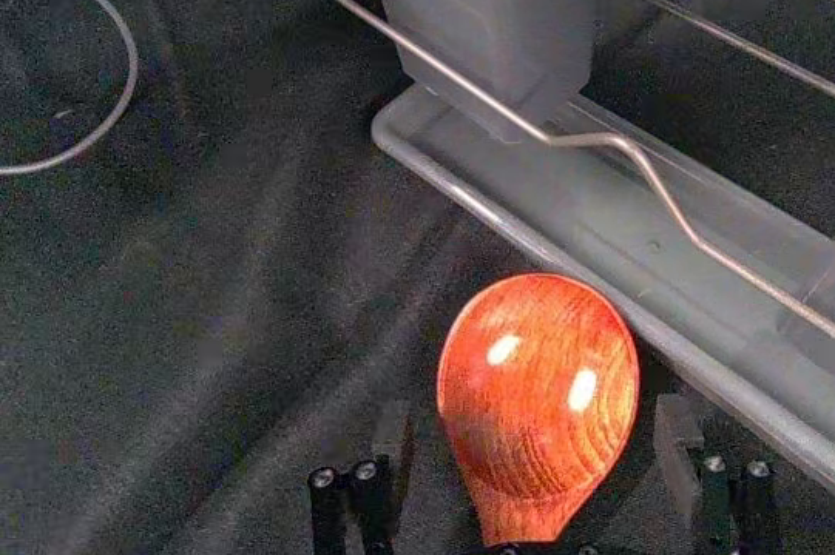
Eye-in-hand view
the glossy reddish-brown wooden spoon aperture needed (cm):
5.9
